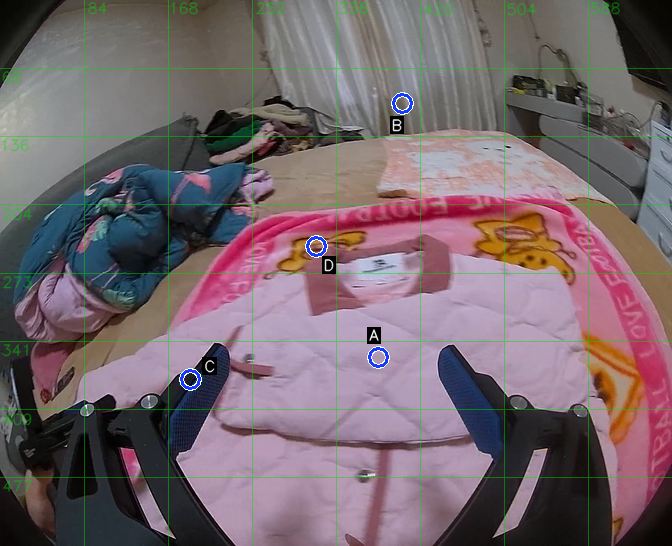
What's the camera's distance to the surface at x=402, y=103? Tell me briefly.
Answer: 200.0 centimetres.
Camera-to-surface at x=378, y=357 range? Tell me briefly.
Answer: The camera is 24.6 centimetres from the surface at x=378, y=357.
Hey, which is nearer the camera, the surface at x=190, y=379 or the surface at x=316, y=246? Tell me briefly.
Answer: Should be the surface at x=190, y=379.
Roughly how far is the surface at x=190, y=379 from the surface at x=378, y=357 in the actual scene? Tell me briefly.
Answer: Close to 19.7 centimetres.
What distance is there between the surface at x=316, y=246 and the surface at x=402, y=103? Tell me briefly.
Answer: Straight line: 225.8 centimetres.
